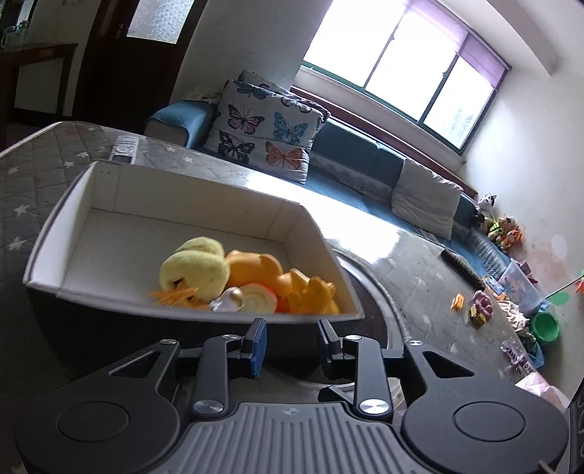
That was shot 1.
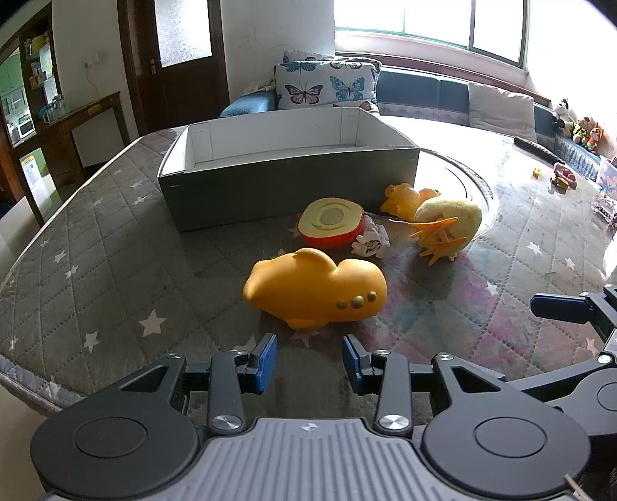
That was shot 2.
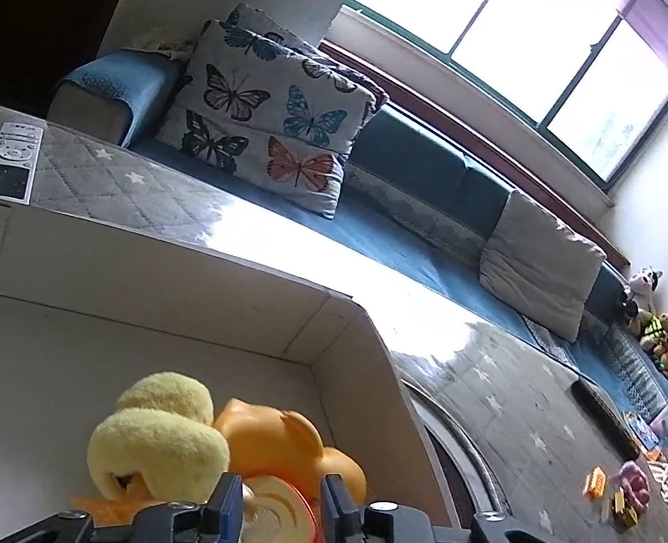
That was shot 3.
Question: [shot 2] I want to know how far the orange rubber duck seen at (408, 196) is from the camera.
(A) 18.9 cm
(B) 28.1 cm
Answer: B

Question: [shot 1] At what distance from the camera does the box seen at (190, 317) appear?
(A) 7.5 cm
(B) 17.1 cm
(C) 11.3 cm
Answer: B

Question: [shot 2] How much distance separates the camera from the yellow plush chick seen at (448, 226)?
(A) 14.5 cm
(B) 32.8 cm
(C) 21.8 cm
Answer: C

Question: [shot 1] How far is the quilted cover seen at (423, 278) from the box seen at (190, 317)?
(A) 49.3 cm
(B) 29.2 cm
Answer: A

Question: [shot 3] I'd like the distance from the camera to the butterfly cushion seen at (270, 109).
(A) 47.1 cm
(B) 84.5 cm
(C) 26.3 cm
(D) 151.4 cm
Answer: D

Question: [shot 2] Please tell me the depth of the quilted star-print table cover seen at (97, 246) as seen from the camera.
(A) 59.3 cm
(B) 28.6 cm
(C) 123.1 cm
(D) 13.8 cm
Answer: B

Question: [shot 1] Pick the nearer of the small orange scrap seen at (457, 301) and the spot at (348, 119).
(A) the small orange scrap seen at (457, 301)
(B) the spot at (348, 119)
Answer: A

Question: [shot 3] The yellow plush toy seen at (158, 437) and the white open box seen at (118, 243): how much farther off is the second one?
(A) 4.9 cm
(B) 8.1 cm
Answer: B

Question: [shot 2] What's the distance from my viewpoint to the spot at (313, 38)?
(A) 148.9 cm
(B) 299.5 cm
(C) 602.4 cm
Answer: A

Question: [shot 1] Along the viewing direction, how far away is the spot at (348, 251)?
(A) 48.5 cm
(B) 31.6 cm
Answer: A

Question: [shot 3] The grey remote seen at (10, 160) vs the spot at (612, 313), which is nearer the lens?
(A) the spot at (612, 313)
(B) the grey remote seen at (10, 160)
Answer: B

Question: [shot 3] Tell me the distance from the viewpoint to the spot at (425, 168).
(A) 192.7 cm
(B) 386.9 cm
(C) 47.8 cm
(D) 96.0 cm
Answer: A

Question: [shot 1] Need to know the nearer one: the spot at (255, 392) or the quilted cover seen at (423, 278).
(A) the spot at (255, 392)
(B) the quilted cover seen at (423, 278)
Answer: A

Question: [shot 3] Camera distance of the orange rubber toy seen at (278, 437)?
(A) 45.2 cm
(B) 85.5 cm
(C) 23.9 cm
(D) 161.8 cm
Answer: C

